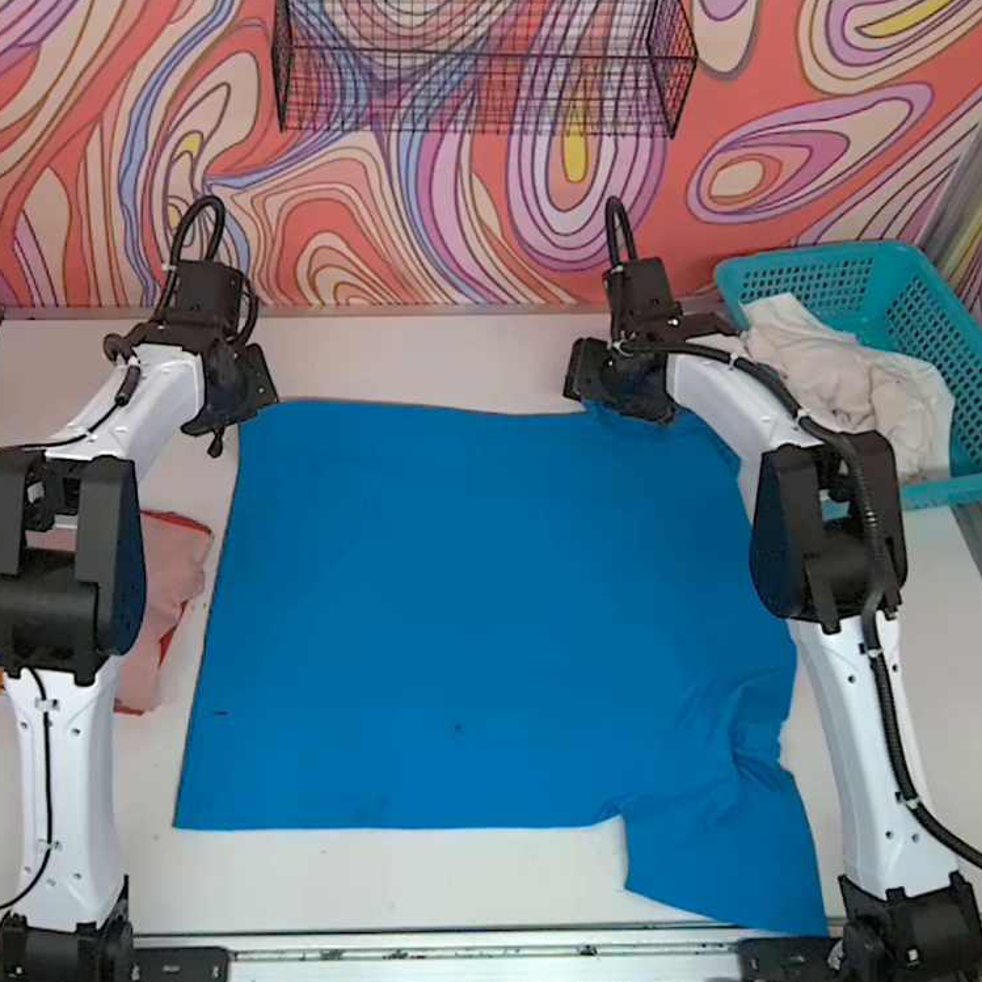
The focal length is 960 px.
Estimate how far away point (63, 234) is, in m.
1.190
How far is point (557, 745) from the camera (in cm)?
87.0
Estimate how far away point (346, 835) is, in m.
0.834
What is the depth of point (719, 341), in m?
0.839
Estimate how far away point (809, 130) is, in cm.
109.1
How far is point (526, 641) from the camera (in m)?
0.965
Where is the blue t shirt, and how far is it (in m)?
(569, 618), 0.963 m
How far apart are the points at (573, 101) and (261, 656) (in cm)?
67.9
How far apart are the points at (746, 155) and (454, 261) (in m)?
0.372
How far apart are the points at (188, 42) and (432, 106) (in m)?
0.270
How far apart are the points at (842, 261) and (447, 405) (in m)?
0.521
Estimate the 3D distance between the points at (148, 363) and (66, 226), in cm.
52.7
